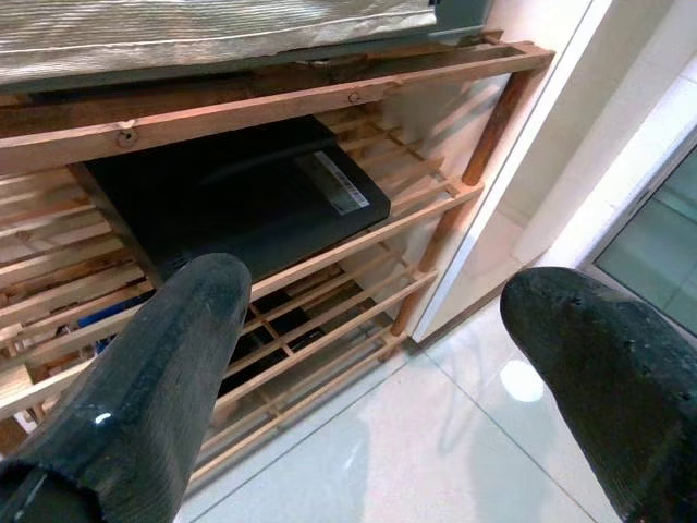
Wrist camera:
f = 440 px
what's the real distance pixel column 353, row 17 to the black box near column 241, row 195
[cm] -> 20.2 cm.
Estimate depth: the black box near column 241, row 195. [cm] -> 43.0 cm.
What's the distance from my viewpoint to the wooden rack near column 327, row 94? [cm] -> 30.2 cm.
